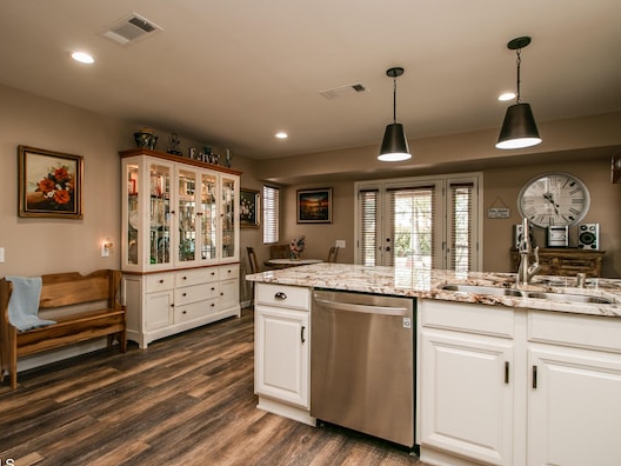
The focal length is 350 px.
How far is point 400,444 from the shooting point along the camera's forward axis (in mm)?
1983

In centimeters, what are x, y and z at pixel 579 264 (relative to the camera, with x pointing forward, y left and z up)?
(407, -309, -36)

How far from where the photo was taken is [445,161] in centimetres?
450

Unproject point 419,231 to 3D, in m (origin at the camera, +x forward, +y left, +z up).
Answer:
(5.48, -1.69, 0.03)

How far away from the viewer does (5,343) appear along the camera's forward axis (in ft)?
9.41

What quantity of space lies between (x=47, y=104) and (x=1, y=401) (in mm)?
2583

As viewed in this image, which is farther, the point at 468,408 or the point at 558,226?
the point at 558,226

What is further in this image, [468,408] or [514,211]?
[514,211]

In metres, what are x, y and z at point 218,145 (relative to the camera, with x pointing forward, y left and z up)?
(5.12, 1.35, 1.28)

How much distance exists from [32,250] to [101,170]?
1.05 metres

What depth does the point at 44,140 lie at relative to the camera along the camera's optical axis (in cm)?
329

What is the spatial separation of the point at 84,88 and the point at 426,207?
14.9 ft

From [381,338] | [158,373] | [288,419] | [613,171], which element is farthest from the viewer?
[613,171]

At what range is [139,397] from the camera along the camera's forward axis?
263 centimetres

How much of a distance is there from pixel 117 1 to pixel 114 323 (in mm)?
2835

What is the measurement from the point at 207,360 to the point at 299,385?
57.4 inches

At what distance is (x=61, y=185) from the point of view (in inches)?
134

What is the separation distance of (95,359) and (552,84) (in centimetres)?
485

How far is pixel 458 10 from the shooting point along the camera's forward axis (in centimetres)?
203

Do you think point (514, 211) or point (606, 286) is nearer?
point (606, 286)

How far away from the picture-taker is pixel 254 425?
2.28 m

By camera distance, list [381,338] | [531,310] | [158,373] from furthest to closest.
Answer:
[158,373] > [381,338] > [531,310]

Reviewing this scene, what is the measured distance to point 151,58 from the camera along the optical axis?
256 cm
